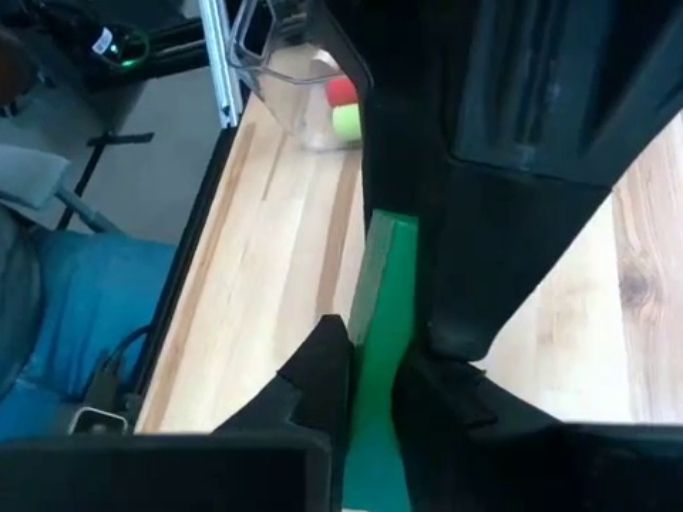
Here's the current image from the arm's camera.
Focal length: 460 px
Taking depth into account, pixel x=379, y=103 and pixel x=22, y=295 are 78 centimetres apart.
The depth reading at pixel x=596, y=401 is 25 centimetres.
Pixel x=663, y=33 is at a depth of 6 centimetres.
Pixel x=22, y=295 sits 69 centimetres from the camera.
